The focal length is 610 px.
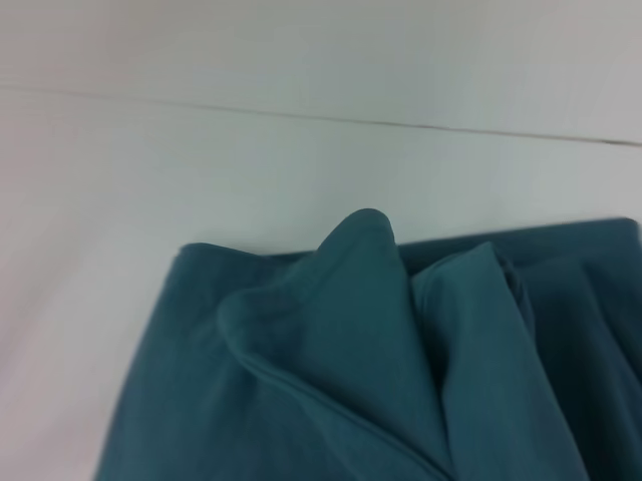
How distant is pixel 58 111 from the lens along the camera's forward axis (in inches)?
21.77

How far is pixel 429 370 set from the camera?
0.968ft

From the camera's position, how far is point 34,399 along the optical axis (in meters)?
0.376

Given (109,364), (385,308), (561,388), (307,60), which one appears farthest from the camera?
(307,60)

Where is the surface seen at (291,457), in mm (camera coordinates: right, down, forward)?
(-17, 105, 300)

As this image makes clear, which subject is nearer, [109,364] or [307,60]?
[109,364]

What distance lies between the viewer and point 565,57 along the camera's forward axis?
15.12 inches

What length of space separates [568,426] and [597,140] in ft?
0.534

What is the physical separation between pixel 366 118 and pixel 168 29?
0.849 ft

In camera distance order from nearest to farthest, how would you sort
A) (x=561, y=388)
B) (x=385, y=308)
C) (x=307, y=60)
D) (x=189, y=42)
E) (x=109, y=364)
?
(x=561, y=388) → (x=385, y=308) → (x=109, y=364) → (x=307, y=60) → (x=189, y=42)

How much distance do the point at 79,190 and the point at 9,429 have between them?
0.187 meters

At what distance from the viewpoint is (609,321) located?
28.5 cm

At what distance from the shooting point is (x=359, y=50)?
45.7cm

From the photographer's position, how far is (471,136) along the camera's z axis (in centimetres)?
37.4

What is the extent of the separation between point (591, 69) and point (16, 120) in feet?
1.610

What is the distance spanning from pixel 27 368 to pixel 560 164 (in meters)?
0.348

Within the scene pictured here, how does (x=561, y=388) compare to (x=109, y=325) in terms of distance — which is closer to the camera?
(x=561, y=388)

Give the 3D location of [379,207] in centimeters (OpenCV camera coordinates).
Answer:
(3.2, -2.1, 36.8)

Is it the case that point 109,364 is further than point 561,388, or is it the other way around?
point 109,364

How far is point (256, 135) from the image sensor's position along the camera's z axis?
44.4 cm

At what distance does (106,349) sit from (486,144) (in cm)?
26.4

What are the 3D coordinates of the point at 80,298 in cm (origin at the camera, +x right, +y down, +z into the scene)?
(-16.5, 3.7, 41.1)

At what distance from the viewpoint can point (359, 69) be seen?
444mm
